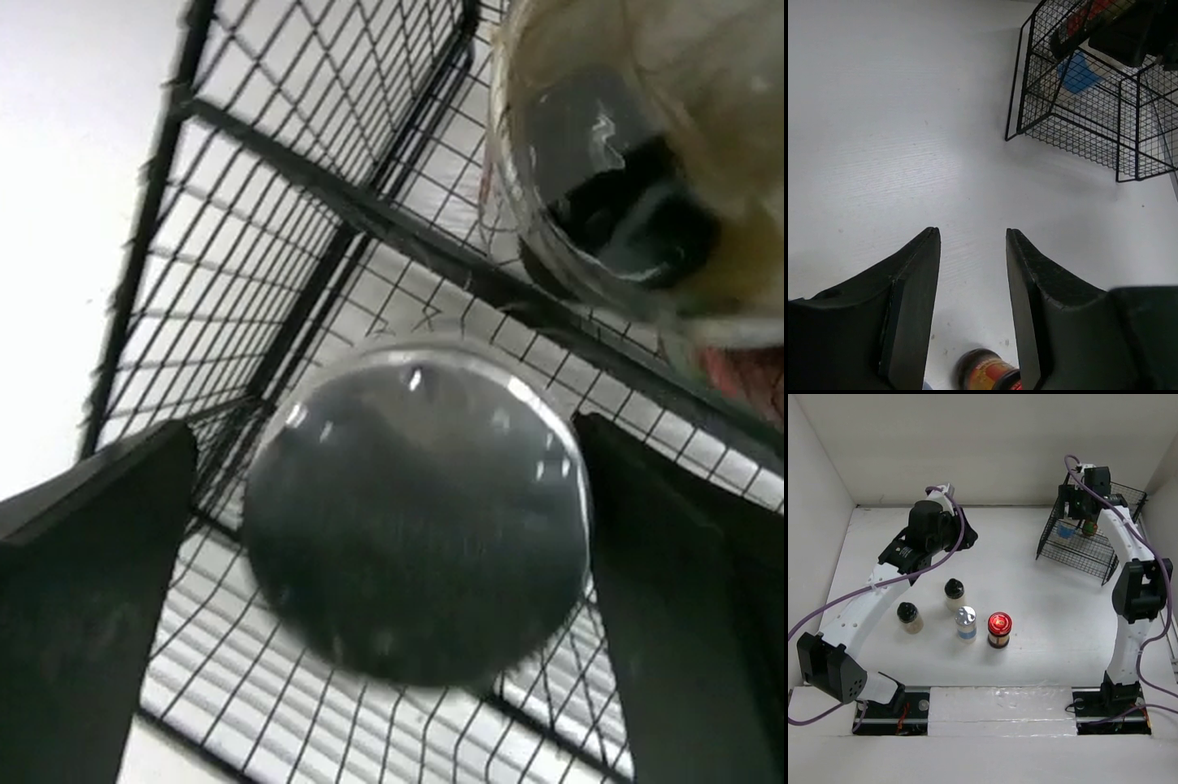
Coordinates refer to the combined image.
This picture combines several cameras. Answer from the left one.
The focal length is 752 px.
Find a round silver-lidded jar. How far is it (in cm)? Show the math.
Position in the image: (417, 538)
Edge pixels: (307, 386), (537, 649)
Size in the image = sqrt((537 - 307)^2 + (649 - 386)^2) = 349 px
True size: about 5.4 cm
Depth = focal length * true size / size in the image = 752 * 5.4 / 349 = 11.6 cm
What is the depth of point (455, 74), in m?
0.30
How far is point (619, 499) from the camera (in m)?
0.12
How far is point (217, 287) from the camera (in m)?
0.31
